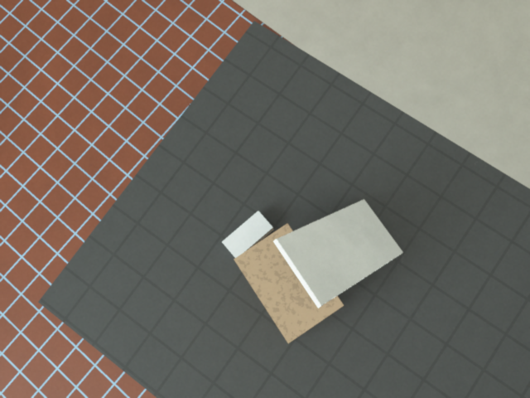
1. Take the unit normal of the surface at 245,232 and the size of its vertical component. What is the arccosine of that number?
0°
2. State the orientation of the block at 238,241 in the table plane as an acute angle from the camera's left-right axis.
40°
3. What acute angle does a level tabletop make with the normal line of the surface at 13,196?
90°
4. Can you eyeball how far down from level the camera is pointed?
76°
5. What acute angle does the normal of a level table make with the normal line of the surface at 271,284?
0°
